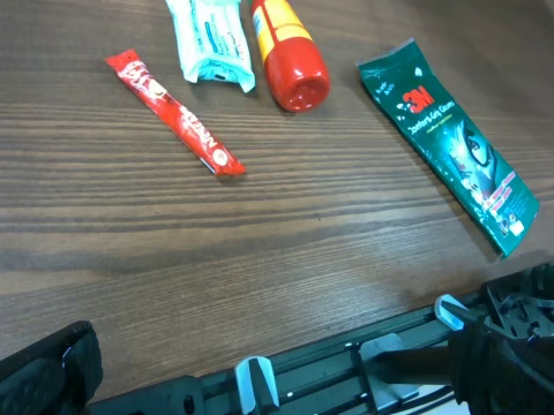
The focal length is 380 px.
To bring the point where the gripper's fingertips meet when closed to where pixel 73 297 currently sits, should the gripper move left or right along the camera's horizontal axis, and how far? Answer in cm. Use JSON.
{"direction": "left", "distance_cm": 14.2}

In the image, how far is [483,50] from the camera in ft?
2.067

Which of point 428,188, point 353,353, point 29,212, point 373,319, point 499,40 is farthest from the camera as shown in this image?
point 499,40

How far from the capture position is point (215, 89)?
0.378 meters

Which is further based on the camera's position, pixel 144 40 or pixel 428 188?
pixel 428 188

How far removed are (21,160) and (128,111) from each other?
0.308ft

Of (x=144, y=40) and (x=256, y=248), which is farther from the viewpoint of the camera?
(x=144, y=40)

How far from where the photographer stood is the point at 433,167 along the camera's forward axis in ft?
1.475

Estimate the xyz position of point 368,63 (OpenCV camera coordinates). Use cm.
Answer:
(11.6, -18.1, 47.1)

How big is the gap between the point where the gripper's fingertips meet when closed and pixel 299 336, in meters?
0.229

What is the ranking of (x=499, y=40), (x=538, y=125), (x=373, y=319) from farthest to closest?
1. (x=499, y=40)
2. (x=538, y=125)
3. (x=373, y=319)

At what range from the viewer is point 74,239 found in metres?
0.275

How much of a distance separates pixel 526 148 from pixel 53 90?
24.38 inches

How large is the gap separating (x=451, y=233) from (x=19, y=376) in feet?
1.433

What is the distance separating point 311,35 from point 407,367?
39.3 cm

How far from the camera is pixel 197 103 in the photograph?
0.363 m

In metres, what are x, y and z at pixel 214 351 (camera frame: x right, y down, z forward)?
(-0.047, 0.108, 0.282)

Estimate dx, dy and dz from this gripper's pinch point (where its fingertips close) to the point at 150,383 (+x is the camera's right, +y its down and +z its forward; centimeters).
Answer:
(-8.7, 8.8, 16.3)

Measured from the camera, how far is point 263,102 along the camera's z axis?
15.58 inches

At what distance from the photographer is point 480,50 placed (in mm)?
626

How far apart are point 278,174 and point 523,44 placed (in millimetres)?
637

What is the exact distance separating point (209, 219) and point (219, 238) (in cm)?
1.8

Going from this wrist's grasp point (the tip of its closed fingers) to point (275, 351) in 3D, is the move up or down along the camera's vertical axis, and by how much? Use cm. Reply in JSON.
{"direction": "down", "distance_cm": 8.1}

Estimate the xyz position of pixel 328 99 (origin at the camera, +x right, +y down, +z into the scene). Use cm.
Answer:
(6.0, -12.5, 43.5)

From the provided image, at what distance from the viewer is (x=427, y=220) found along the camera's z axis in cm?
42.0

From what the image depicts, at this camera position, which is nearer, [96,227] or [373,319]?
[96,227]

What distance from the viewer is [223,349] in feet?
0.933
